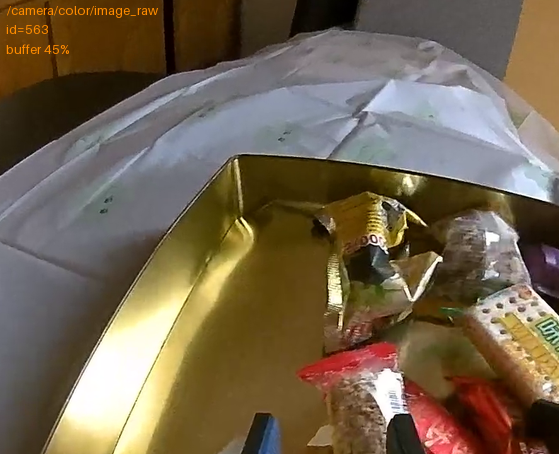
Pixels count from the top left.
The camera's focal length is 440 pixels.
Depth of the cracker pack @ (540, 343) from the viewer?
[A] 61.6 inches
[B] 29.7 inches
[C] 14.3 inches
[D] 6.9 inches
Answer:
[D]
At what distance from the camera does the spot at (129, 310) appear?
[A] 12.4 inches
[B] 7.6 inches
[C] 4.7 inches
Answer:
[B]
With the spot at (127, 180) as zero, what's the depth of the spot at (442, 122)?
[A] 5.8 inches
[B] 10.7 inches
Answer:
[A]
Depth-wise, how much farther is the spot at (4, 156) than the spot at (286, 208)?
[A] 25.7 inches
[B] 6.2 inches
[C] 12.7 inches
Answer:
[B]
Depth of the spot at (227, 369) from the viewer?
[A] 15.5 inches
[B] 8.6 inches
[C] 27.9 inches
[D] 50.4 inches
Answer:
[B]
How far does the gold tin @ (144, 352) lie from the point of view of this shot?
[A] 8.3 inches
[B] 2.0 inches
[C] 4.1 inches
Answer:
[A]
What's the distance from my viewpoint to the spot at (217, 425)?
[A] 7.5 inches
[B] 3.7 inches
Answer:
[A]
